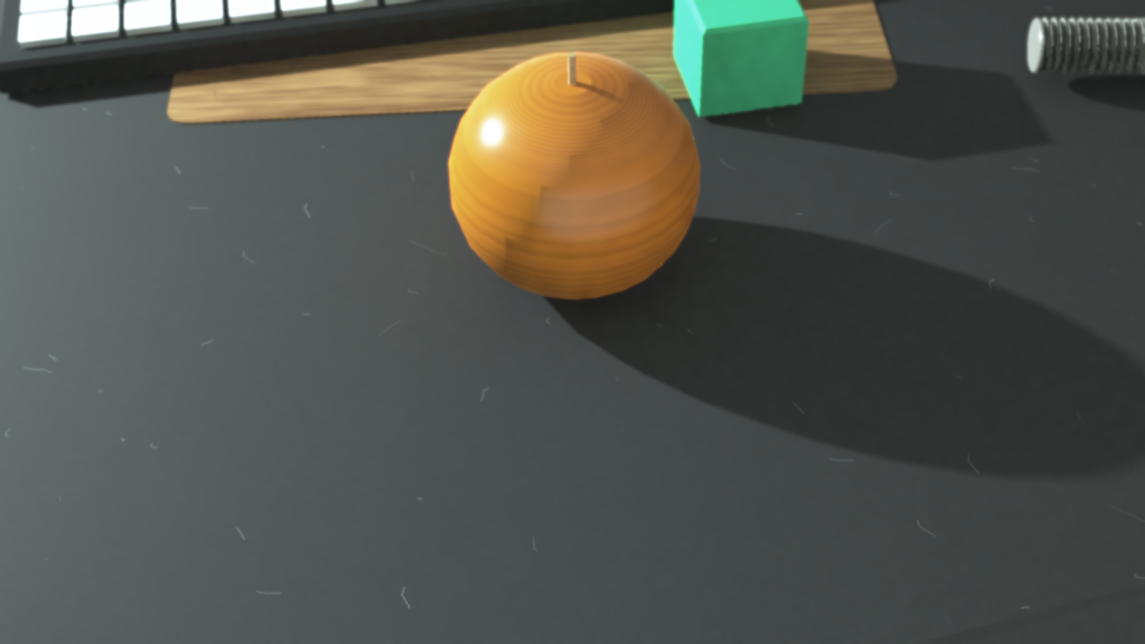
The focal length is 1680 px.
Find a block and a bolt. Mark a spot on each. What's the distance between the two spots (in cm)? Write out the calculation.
Block: pixel (741, 53), depth ≈ 57.6 cm
Bolt: pixel (1087, 46), depth ≈ 58.7 cm
Difference across the image ≈ 12.2 cm
Depth difference = 58.7 − 57.6 = 1.1 cm
Straight-line distance = √(difference across the image² + depth difference²) = √(12.2² + 1.1²) = 12.2 cm
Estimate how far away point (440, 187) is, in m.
0.571
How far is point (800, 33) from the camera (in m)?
0.575
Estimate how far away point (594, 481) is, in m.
0.477
